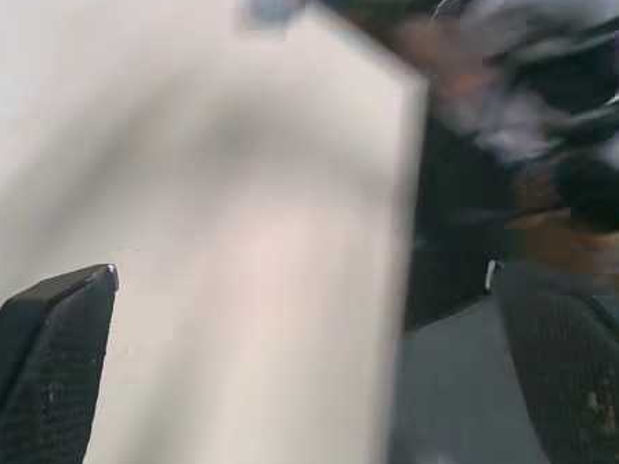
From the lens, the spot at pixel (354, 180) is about 39.1cm away.
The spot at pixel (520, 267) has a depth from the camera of 9.9cm.
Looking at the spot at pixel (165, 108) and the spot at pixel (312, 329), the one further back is the spot at pixel (165, 108).
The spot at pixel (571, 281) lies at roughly 8.6cm from the camera.
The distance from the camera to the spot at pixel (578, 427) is 7.7cm.
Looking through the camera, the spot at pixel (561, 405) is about 8.1cm away.
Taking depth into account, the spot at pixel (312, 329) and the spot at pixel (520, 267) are 17.8cm apart.
